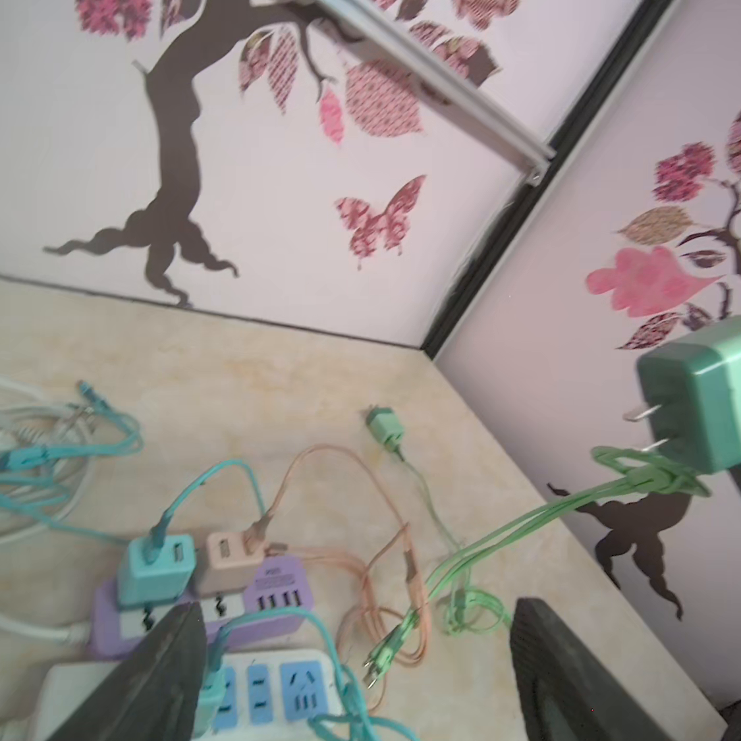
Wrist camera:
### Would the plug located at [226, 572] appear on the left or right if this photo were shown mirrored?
right

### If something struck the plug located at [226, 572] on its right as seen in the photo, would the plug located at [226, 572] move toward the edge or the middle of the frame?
the edge

